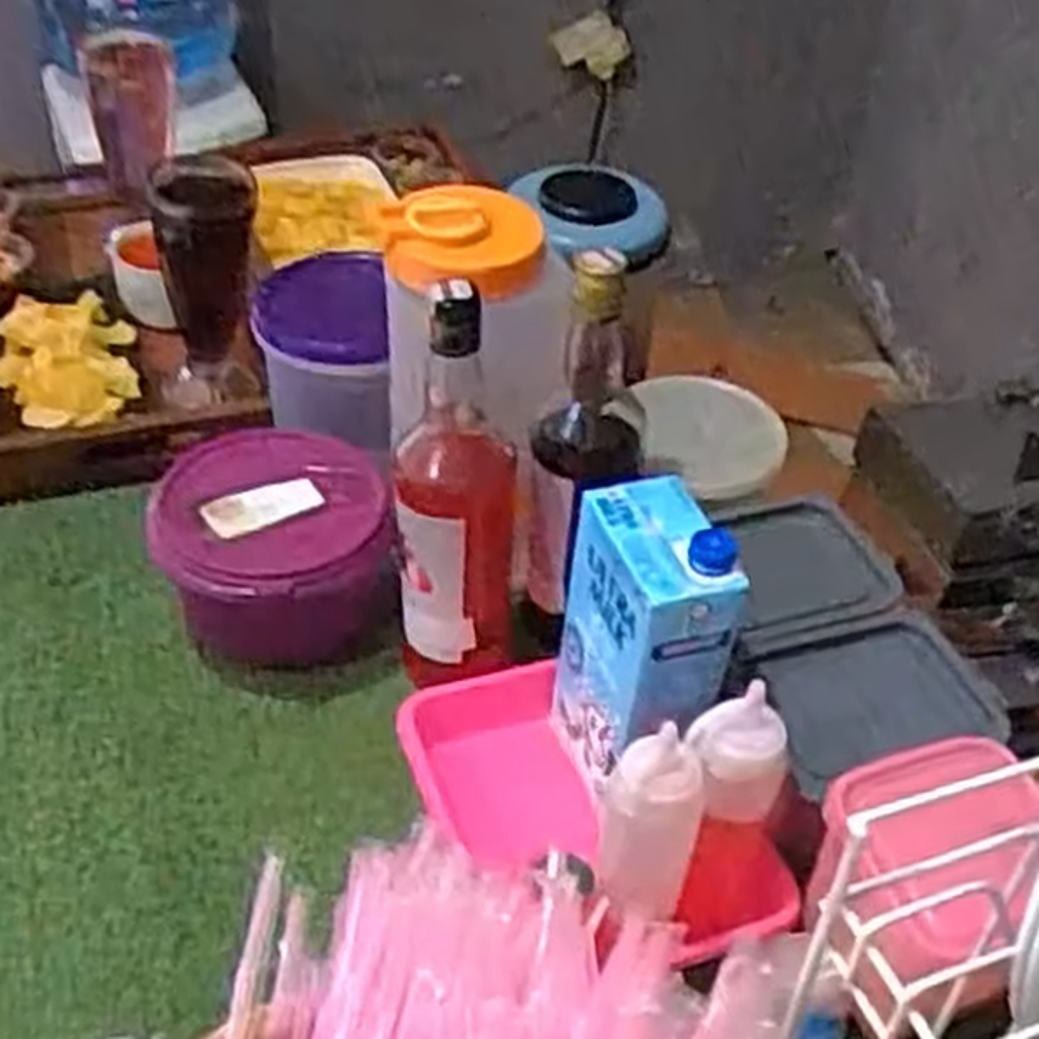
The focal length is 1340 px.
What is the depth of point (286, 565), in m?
0.828
